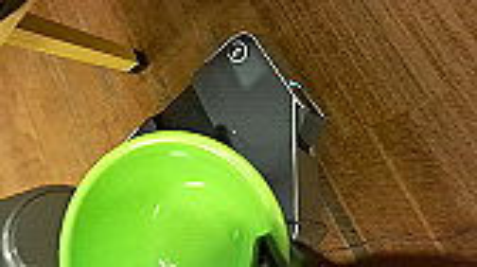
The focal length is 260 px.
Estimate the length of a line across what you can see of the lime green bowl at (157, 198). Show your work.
True size ≈ 12.9 cm
Endpoints: (72, 198), (273, 198)
Size in the image = 273 - 72 = 201 px
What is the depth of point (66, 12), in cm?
141.0
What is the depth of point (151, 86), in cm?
116.8
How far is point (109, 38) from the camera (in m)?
1.272
